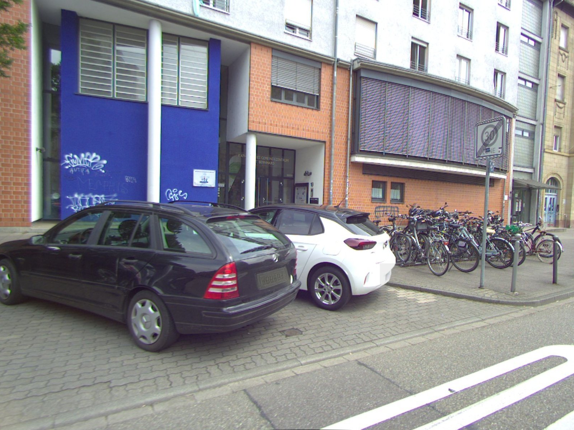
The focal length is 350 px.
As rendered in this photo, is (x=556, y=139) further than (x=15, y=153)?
Yes

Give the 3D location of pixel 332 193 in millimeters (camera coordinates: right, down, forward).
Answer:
(2066, -954, 15990)

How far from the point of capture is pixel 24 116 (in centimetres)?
1076

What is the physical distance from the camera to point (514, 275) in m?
7.17

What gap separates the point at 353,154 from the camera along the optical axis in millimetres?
16007

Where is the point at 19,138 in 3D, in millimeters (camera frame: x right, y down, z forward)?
(-7680, -2127, 10735)

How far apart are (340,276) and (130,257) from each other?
2685 millimetres

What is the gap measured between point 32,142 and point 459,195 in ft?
66.3

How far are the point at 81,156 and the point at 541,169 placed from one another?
2829cm

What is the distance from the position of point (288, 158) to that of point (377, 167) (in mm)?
4691

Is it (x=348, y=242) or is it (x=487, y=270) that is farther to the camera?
(x=487, y=270)

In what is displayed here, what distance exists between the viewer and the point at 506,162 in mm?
22377

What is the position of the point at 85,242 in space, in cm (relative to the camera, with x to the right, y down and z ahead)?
(-233, 30, 425)

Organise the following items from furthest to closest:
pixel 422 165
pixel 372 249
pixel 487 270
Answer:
1. pixel 422 165
2. pixel 487 270
3. pixel 372 249

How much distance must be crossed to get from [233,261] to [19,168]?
10.4m

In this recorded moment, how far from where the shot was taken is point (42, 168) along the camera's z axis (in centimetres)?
1337

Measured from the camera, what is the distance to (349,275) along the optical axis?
192 inches

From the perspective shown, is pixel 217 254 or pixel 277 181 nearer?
pixel 217 254

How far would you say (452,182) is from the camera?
1984cm

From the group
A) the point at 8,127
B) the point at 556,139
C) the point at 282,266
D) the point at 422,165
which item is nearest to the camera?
the point at 282,266

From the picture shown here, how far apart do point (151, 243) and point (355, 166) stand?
13.9 meters

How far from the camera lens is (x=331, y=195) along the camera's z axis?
52.4 feet

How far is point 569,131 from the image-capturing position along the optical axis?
2542cm
